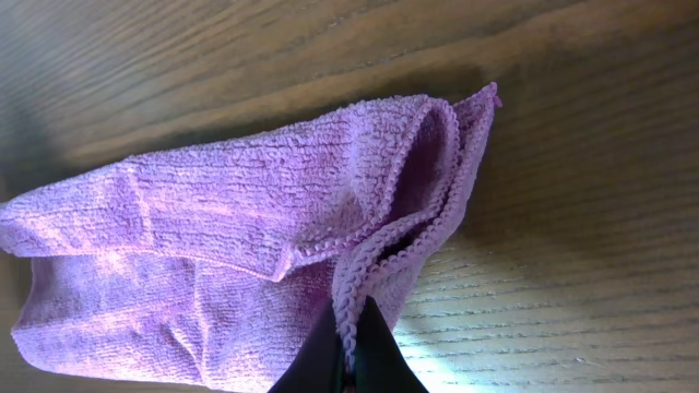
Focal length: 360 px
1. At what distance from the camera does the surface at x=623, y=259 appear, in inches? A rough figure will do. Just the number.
5
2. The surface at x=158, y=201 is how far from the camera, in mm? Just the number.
169
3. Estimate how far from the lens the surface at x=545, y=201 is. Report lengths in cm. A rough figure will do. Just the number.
13
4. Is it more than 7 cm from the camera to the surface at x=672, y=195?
yes
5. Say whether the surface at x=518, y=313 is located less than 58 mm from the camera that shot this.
no
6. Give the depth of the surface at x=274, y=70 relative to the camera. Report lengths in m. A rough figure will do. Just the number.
0.18
